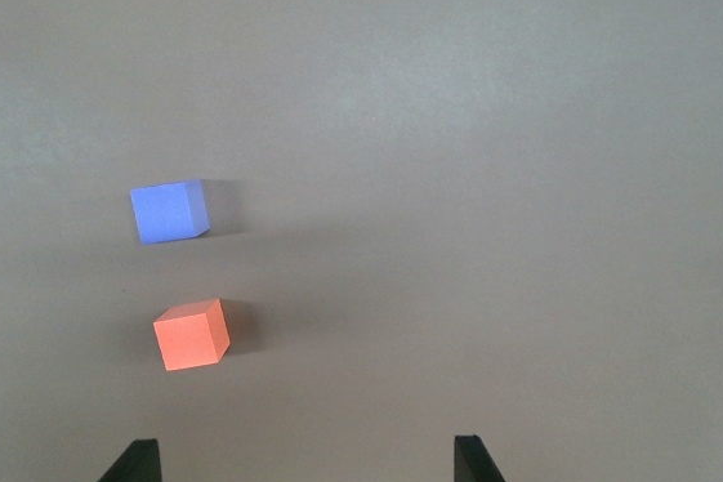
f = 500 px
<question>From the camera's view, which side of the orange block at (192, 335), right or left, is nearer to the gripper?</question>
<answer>right</answer>
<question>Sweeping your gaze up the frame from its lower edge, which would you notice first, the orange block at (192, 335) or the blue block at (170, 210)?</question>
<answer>the orange block</answer>
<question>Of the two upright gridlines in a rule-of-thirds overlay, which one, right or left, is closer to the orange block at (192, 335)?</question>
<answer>left</answer>
